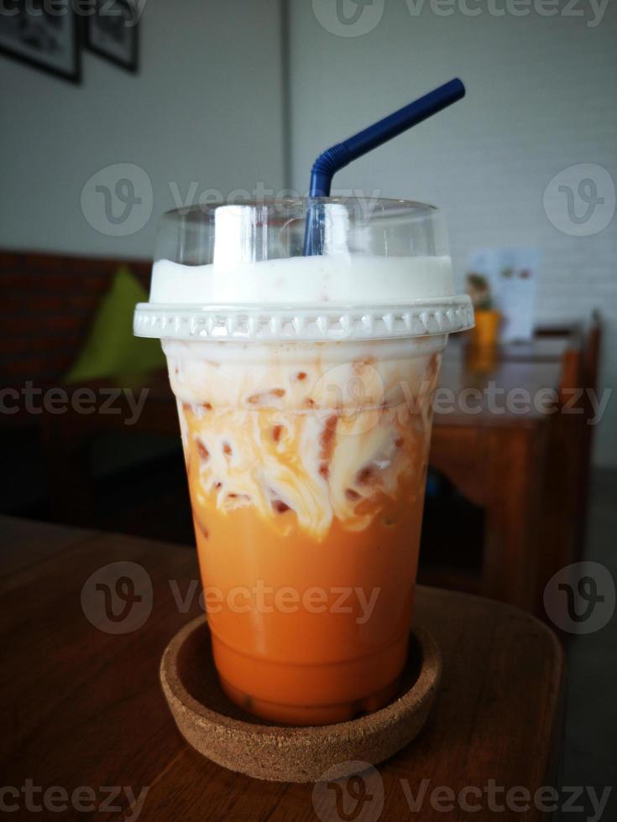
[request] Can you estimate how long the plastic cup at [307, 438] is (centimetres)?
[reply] 15cm
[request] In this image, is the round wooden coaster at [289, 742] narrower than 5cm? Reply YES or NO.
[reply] NO
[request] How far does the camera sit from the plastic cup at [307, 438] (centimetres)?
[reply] 25cm
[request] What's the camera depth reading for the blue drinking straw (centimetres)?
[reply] 26cm
